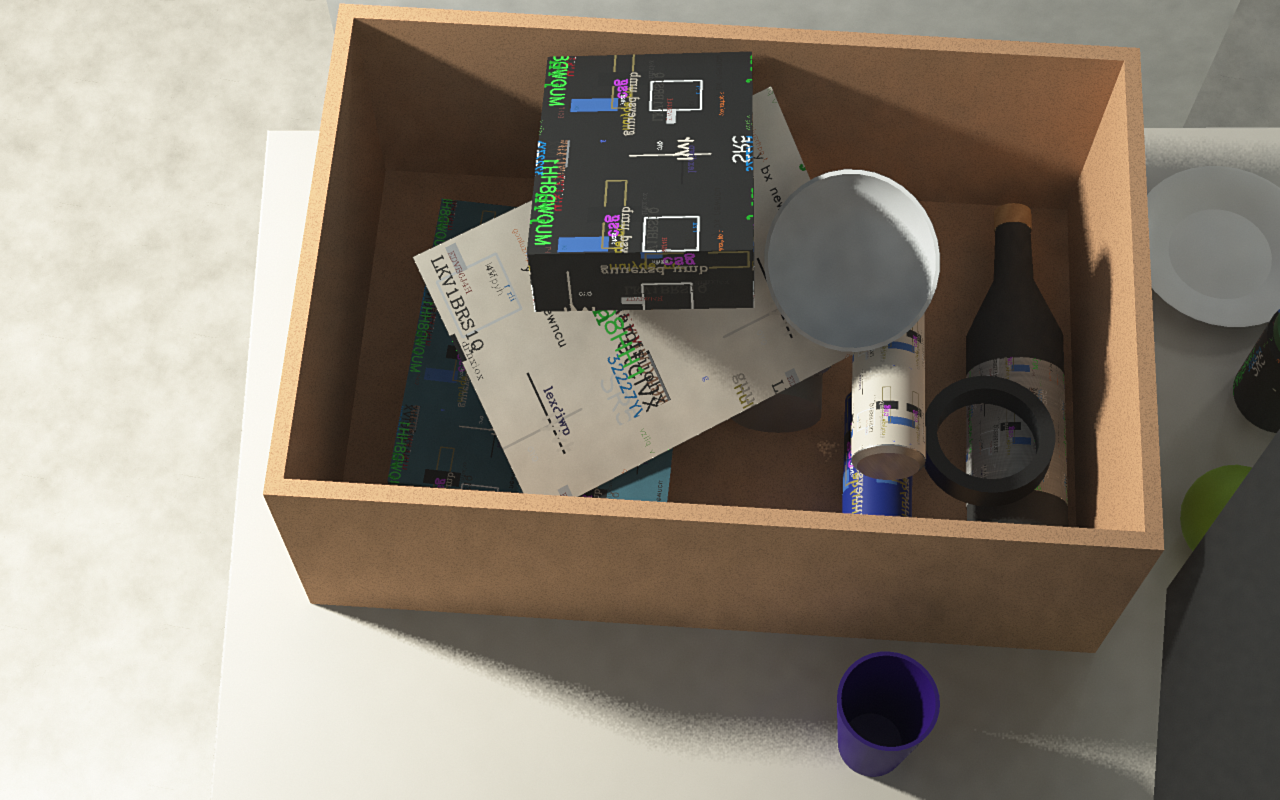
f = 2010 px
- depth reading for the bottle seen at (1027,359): 5.1 ft.
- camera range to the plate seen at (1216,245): 5.5 ft.
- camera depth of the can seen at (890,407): 4.7 ft.
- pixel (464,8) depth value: 7.0 ft.
